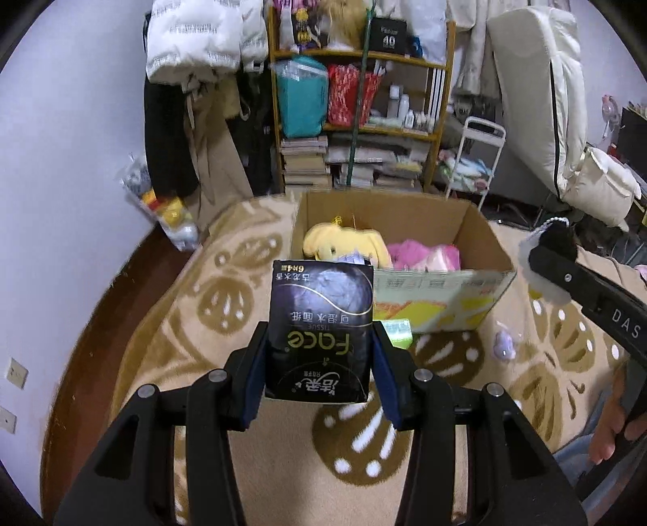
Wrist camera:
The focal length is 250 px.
To tow the cardboard box located at (436, 302) further from the centre of the photo, which side of it should the rope be tied to, right or left?

right

Would pulling the cardboard box located at (436, 302) to the left bring it closer to the centre of the photo?

yes

